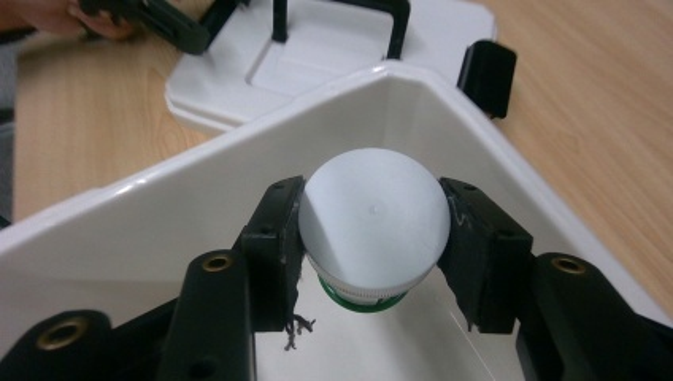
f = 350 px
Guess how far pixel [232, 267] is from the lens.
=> 0.069 m.
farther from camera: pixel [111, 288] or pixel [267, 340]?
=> Pixel [267, 340].
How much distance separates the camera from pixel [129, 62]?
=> 0.307 m.
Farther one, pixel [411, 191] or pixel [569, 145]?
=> Pixel [569, 145].
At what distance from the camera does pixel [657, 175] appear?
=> 0.241 m.
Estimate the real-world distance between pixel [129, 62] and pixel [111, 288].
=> 0.242 m.
